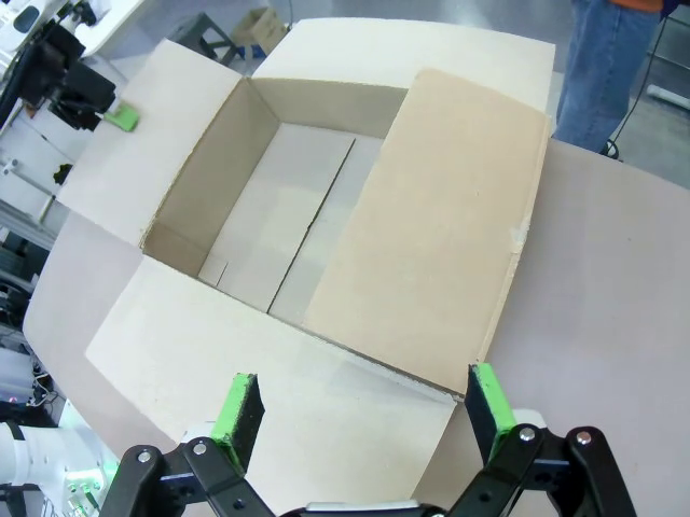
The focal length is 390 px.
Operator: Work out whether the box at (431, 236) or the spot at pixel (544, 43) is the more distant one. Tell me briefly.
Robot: The spot at pixel (544, 43), it's more distant.
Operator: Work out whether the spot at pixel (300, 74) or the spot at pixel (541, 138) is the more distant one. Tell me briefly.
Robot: The spot at pixel (300, 74), it's more distant.
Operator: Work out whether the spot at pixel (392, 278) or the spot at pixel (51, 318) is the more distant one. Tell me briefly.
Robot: The spot at pixel (51, 318), it's more distant.
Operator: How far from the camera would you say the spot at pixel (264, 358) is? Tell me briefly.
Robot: 0.296 m or so.
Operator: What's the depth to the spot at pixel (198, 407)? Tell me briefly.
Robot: It's 0.288 m away.
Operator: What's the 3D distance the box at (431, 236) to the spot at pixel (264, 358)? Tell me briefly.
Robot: Close to 0.157 m.
